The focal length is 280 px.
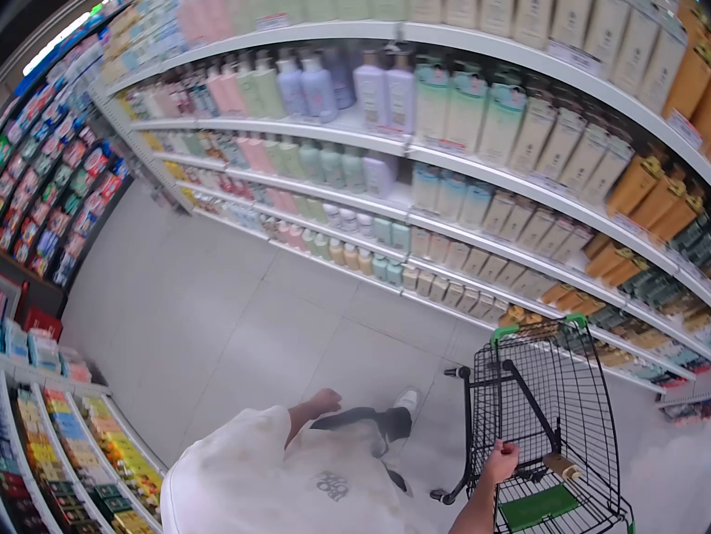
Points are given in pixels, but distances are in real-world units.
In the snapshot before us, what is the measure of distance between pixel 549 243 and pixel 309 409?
81.7 centimetres

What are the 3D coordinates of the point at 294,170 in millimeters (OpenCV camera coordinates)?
(-238, -373, 1036)

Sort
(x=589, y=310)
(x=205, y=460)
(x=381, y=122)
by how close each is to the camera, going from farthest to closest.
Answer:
(x=589, y=310) → (x=381, y=122) → (x=205, y=460)

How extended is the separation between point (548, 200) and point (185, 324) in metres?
2.12

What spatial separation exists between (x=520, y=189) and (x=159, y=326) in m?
2.29

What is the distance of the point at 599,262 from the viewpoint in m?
0.72

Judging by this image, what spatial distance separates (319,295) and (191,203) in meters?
1.40

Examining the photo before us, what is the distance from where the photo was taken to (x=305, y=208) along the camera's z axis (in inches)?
52.57

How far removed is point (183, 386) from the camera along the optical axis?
1593 mm

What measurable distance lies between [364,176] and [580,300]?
0.97 metres

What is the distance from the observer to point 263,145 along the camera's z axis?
0.99 m

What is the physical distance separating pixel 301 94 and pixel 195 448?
0.81m

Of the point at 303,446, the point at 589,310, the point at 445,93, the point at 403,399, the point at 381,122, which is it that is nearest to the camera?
the point at 303,446

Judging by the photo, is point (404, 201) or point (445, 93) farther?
point (404, 201)

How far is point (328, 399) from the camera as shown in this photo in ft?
2.17

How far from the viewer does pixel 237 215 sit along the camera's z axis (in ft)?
5.67

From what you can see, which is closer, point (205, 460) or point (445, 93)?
point (205, 460)

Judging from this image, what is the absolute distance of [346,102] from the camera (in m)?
0.76

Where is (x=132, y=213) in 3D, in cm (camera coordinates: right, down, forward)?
(-223.7, -55.4, 215.2)

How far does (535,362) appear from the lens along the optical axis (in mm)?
907

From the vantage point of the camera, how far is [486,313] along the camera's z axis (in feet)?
4.09

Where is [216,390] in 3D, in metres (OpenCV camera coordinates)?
(-0.919, 0.804, 1.571)

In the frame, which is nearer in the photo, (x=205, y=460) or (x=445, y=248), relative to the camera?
(x=205, y=460)
